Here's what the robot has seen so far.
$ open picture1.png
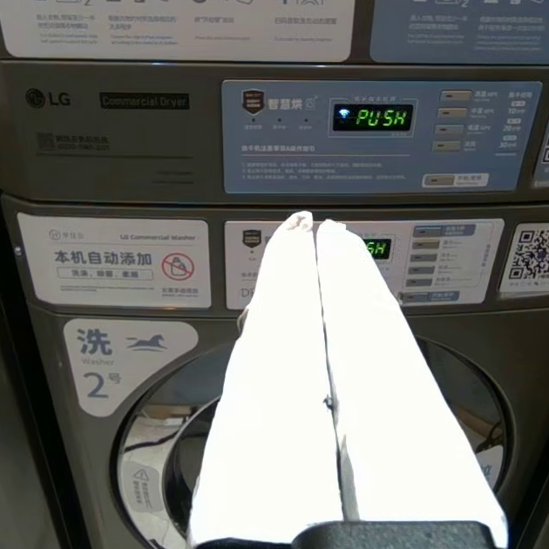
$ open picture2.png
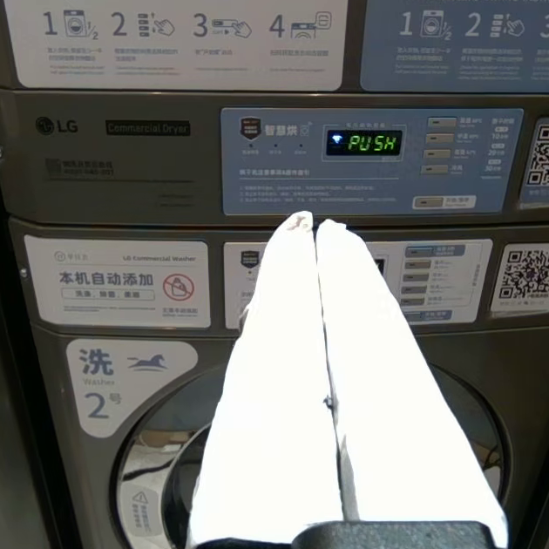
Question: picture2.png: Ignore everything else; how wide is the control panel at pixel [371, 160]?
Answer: 4.0 inches

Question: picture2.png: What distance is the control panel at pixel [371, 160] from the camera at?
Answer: 21.0 inches

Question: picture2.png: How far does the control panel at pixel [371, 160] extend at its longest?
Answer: 10.9 inches

